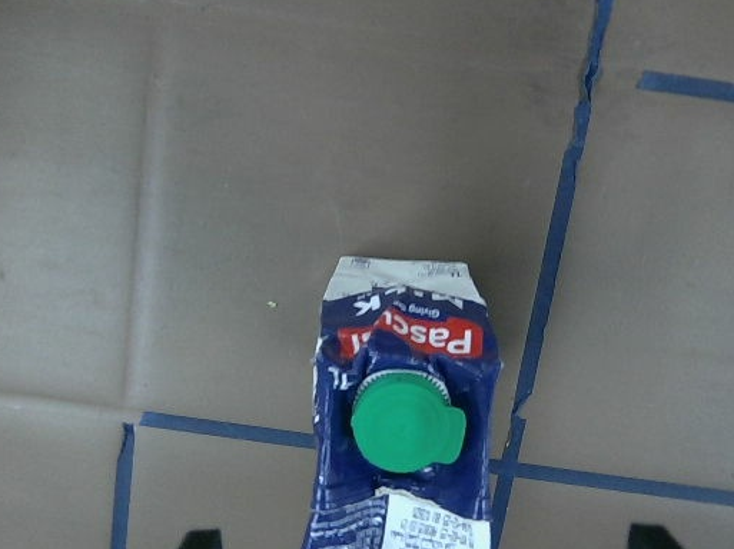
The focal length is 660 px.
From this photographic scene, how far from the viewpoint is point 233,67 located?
1.226 feet

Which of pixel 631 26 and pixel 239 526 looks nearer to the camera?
pixel 631 26

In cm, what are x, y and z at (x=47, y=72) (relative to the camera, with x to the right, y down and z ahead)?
(-17.8, -11.3, 37.6)

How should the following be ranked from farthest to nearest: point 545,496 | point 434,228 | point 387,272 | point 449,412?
1. point 545,496
2. point 434,228
3. point 387,272
4. point 449,412

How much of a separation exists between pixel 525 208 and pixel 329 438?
22.2 cm

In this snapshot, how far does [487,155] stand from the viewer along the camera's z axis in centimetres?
37.9

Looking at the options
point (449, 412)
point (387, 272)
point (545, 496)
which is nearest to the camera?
point (449, 412)

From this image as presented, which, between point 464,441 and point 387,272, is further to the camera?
point 387,272

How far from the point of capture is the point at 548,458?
0.410m

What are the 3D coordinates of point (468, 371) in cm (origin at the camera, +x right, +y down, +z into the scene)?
(3.2, 3.1, 21.1)

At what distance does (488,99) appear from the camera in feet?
1.224

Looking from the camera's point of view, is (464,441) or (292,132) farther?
(292,132)

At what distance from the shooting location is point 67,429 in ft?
1.361

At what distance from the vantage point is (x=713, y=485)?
410 mm

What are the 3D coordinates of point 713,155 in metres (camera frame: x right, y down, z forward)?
(0.195, -0.067, 0.375)

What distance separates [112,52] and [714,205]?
1.147ft

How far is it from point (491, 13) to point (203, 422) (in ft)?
0.959

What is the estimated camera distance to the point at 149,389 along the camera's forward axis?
1.340ft

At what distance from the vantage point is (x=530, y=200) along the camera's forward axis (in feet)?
1.255

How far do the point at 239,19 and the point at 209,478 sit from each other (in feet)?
0.903

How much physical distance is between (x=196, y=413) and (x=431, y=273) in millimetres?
172

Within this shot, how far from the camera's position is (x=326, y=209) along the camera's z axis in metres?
0.386

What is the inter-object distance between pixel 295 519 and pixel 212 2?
31.3 cm
